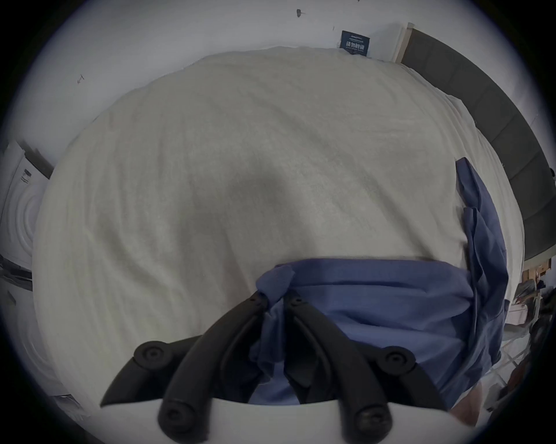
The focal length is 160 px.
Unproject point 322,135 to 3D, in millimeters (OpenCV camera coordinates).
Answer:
(50, -101, 167)

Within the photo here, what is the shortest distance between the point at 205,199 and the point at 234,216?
0.034 metres

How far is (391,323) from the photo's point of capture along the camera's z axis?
0.328 ft

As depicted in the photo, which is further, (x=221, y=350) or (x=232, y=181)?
(x=232, y=181)

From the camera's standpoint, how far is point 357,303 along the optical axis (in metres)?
0.106

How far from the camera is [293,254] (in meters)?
0.124

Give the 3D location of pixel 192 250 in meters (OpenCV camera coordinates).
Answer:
(-0.071, 0.023, 0.123)

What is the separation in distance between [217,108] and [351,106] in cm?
20.4

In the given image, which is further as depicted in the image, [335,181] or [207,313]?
[335,181]

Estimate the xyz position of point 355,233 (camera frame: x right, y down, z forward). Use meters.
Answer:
(0.065, 0.009, 0.130)

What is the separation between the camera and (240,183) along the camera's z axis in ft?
0.472

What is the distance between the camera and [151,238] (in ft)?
0.411

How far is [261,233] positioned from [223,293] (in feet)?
0.183

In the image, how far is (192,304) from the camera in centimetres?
10.9

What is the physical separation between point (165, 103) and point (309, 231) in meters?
0.366

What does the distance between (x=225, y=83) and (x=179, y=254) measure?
31.3 centimetres

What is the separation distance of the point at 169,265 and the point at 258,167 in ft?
0.399

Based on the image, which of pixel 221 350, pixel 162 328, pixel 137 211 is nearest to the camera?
pixel 221 350

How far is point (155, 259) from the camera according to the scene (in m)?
0.119

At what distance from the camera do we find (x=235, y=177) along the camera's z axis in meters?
0.146

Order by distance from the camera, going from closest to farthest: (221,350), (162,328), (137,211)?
(221,350)
(162,328)
(137,211)

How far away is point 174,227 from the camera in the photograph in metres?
0.129
